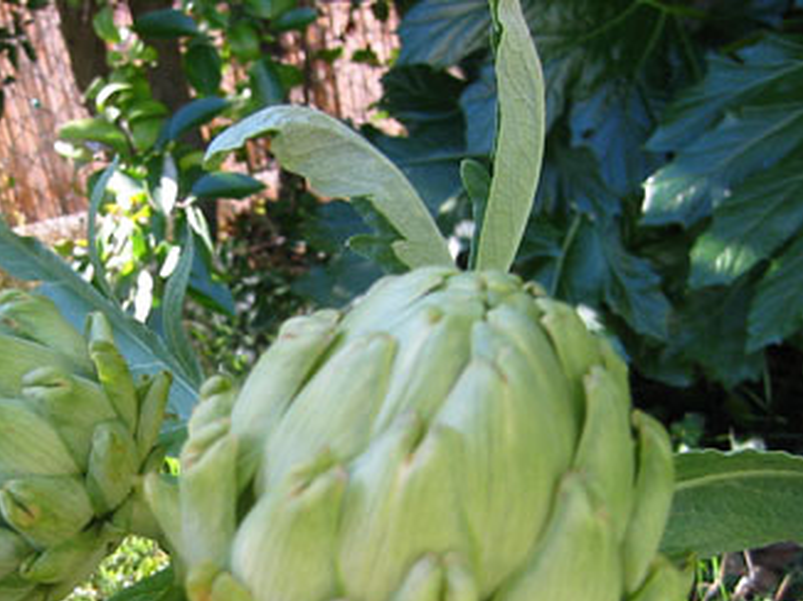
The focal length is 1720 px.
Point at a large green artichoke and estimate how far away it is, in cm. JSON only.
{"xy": [429, 525], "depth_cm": 31.3}
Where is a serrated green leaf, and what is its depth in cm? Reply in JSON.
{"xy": [343, 173], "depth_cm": 42.0}
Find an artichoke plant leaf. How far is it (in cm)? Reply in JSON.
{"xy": [25, 267], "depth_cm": 50.4}
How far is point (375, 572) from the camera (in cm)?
31.5
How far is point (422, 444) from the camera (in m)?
0.314
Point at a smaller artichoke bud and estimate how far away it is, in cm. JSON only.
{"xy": [3, 444], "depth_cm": 40.9}
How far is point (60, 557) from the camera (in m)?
0.415
